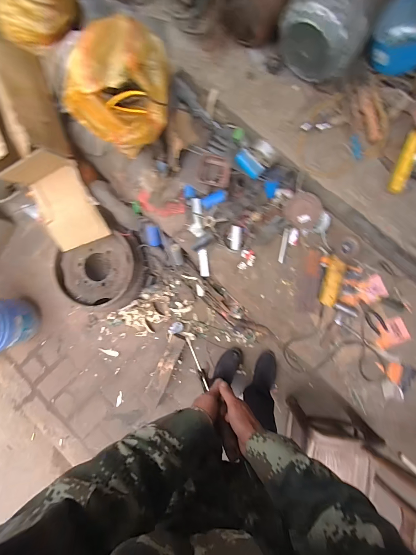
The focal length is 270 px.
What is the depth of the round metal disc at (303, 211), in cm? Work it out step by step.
Endpoints: (315, 195), (292, 226)
True size ≈ 15.4 cm
Apparent size = √((315 - 292)² + (226 - 195)²) = 39 px
Distance = focal length × true size / apparent size = 270 × 15.4 / 39 = 106.6 cm
